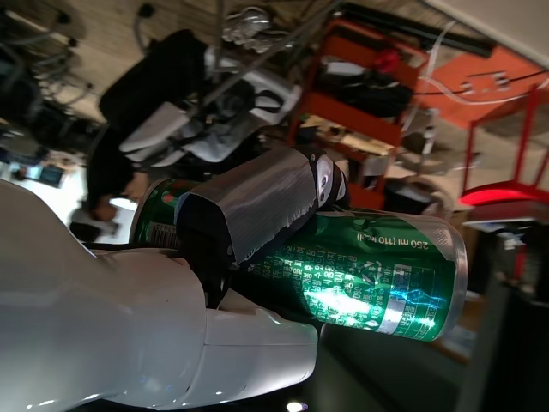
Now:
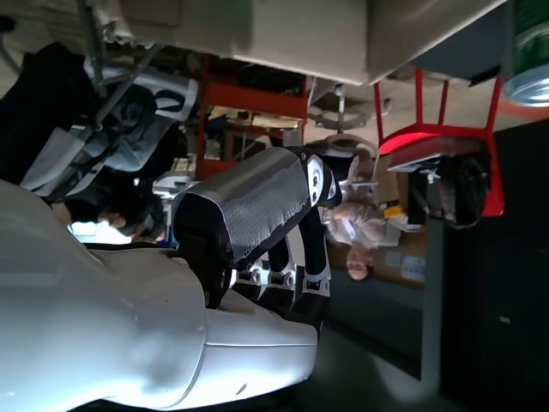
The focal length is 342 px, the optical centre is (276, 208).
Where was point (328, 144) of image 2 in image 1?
[406, 183]
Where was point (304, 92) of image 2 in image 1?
[399, 123]
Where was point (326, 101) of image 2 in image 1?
[411, 141]
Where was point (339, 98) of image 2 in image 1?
[426, 140]
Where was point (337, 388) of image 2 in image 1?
out of view
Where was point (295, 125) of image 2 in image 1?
[383, 152]
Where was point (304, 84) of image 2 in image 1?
[401, 116]
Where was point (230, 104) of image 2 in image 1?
[328, 116]
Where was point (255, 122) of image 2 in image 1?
[345, 140]
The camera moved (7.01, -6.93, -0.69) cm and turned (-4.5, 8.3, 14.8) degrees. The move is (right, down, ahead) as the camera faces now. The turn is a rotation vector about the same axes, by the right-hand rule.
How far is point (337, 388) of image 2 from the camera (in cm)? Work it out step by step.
Match in image 1: out of view, so can't triangulate
Estimated depth ≈ 429.4 cm
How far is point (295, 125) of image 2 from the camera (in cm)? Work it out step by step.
Match in image 1: (383, 152)
Lens distortion: small
Without the rotation = (383, 152) rotated by (4.5, -8.3, -14.8) degrees = (312, 107)
Parallax in y = 107 - 125 = -18 px
Pixels from centre = 107 - 208 = -101 px
Depth = (focal length * move down - pixels from centre * move ahead) / parallax = (342 * (-6.93) - (-101) * (-0.69)) / (-18) = (-2370.06 - 69.69) / (-18) = -2439.75 / (-18) = 135.5 cm
